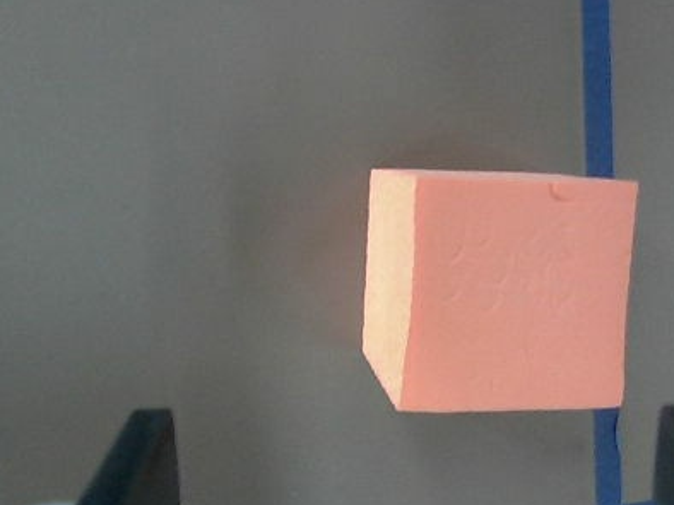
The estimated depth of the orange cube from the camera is 205 mm.
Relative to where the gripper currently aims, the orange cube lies 24 mm to the right and 20 mm up.
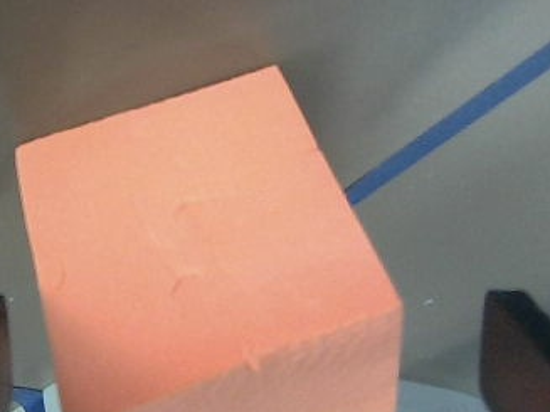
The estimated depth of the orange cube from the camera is 138 mm.
